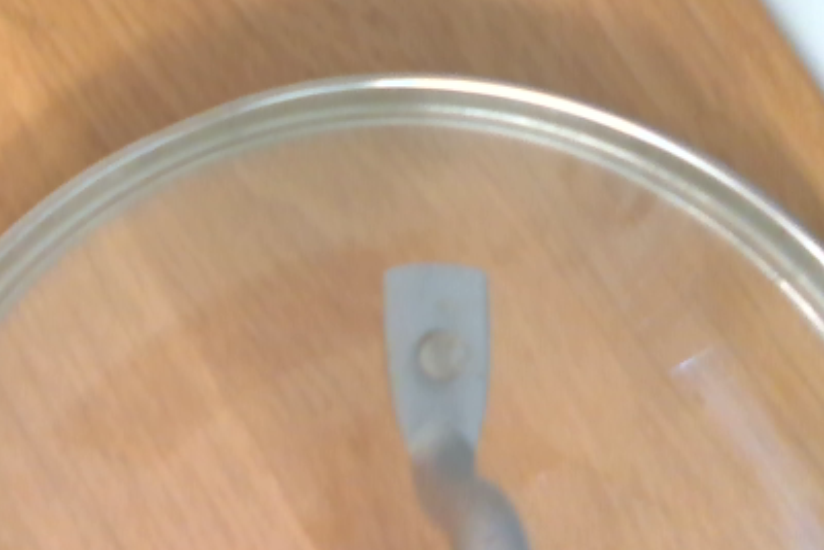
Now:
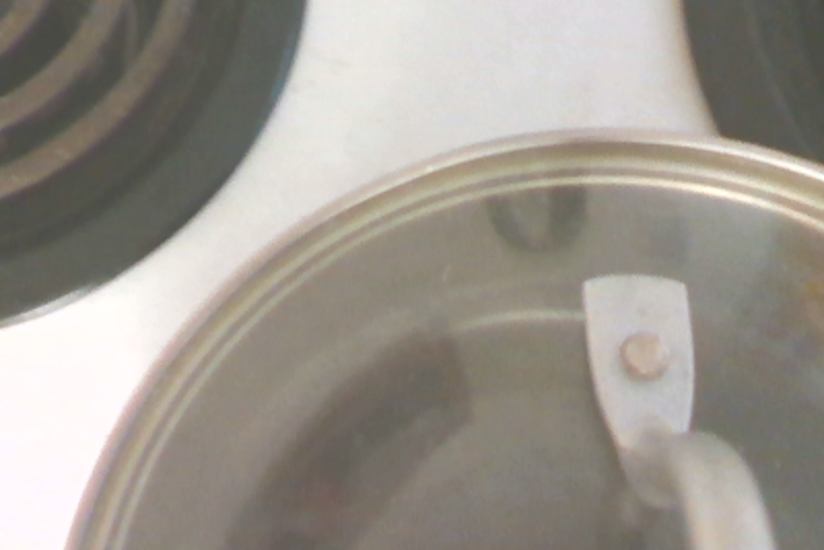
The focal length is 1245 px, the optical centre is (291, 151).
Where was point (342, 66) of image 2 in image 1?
out of view
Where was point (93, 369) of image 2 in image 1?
out of view
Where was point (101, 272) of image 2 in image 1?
out of view
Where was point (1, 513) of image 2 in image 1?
out of view
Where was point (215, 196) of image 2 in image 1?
out of view
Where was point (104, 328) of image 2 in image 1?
out of view
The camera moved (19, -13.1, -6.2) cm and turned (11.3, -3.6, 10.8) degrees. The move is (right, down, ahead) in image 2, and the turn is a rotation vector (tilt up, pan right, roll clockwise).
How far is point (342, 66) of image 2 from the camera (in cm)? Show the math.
In image 1: out of view, so can't triangulate
Depth by eye ≈ 30.6 cm
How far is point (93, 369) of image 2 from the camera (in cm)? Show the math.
In image 1: out of view, so can't triangulate
Depth by eye ≈ 28.5 cm
